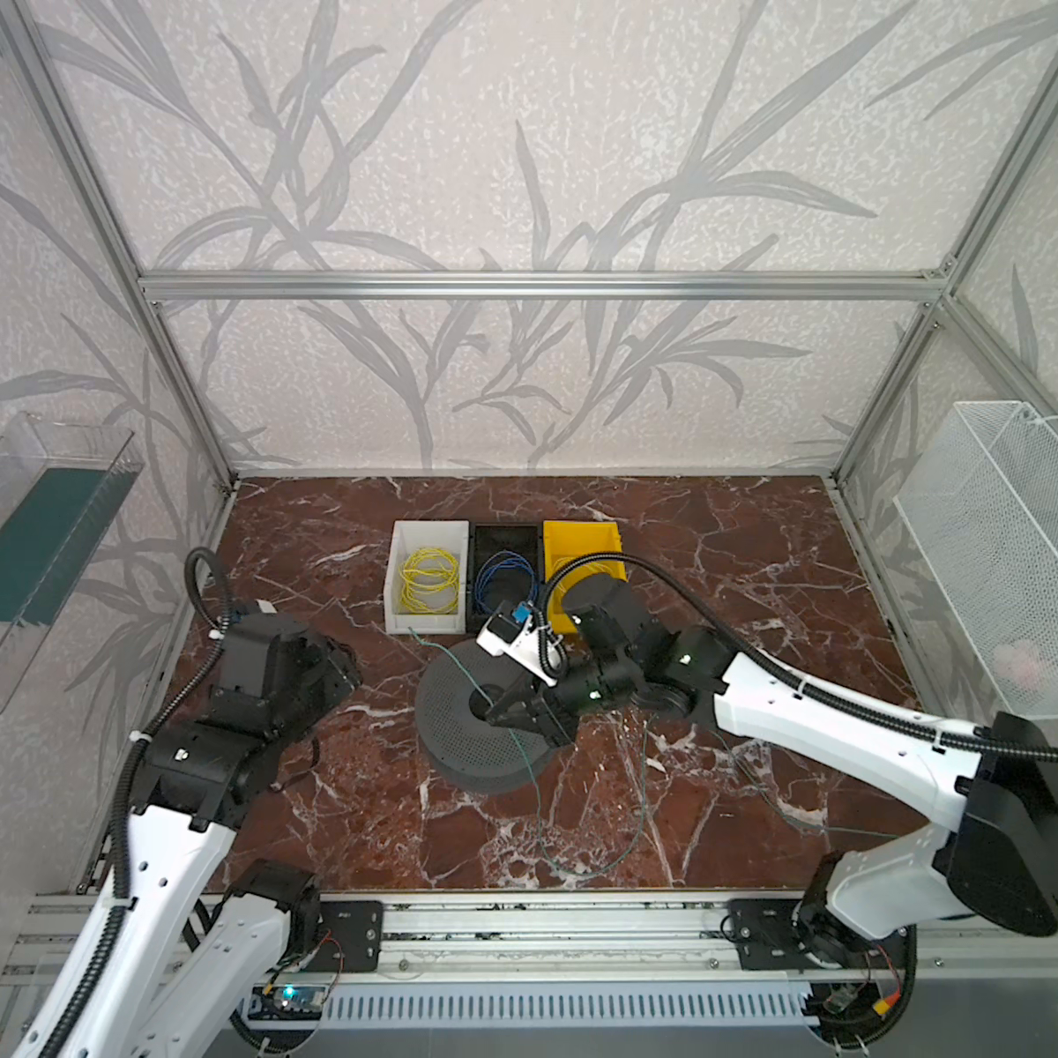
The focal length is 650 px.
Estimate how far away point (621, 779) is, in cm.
87.7
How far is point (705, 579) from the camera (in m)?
1.088
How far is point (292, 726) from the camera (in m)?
0.574
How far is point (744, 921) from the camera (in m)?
0.758
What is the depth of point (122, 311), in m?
0.958
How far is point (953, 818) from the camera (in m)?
0.446
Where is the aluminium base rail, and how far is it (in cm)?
(427, 938), 76.5 cm
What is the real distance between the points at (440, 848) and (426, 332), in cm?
76.1
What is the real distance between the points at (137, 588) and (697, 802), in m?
0.881
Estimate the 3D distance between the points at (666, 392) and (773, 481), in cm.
28.7
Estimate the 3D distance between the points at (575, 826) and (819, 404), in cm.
83.8
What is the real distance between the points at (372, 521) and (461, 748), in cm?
48.8
